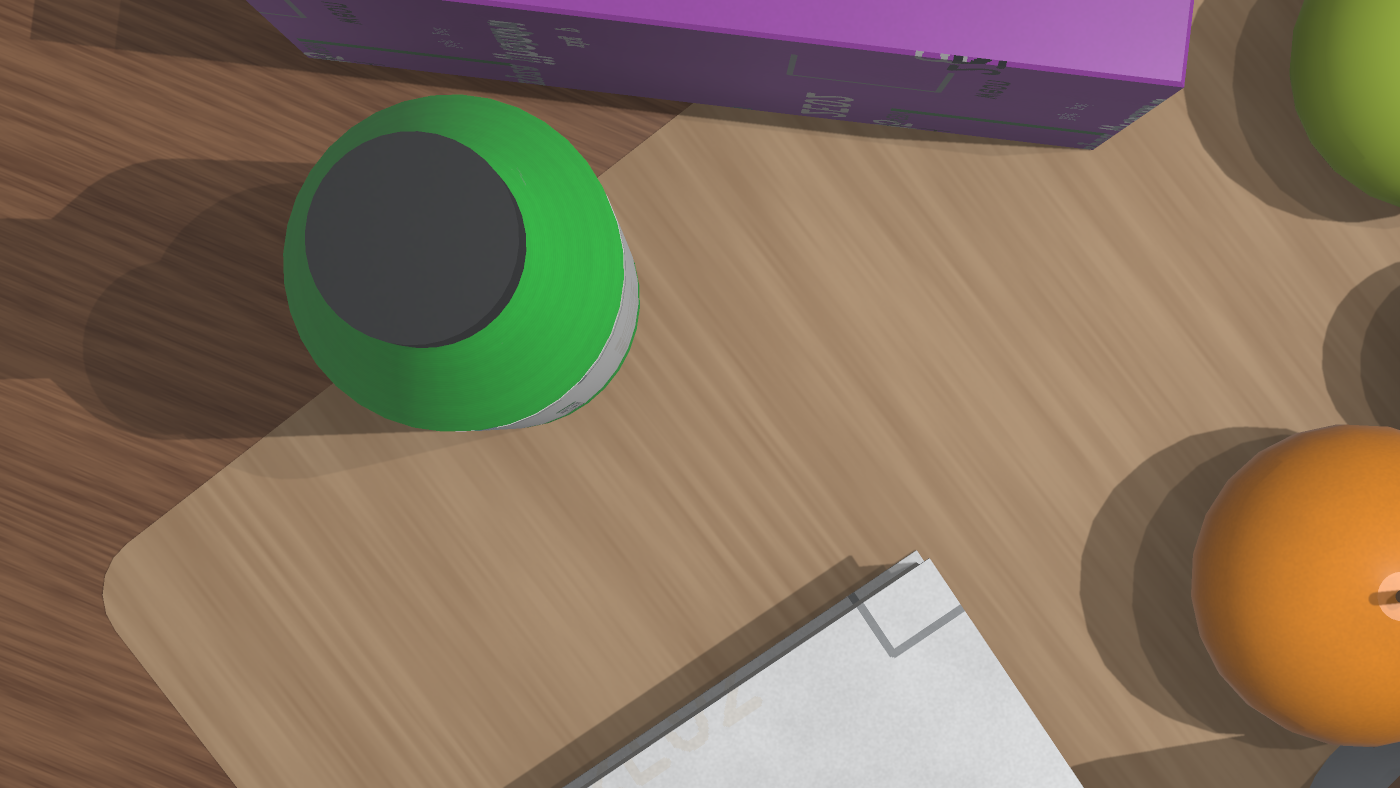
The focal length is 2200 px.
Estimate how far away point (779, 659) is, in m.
0.441
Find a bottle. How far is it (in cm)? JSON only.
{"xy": [460, 268], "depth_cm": 30.7}
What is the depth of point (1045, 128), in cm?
44.6
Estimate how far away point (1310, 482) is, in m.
0.419
